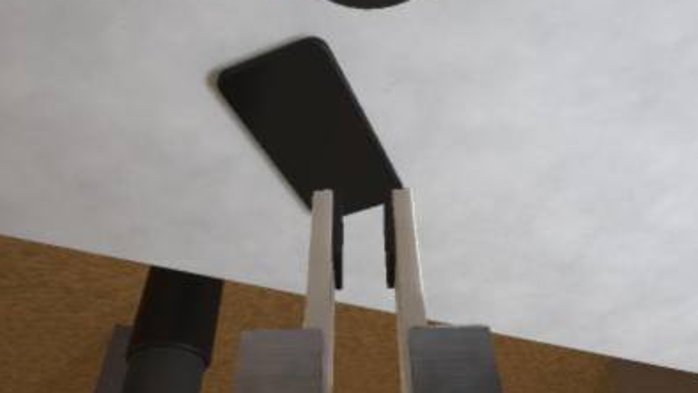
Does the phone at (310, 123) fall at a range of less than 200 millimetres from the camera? no
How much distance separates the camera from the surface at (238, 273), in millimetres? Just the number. 495
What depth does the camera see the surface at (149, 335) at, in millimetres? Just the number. 557
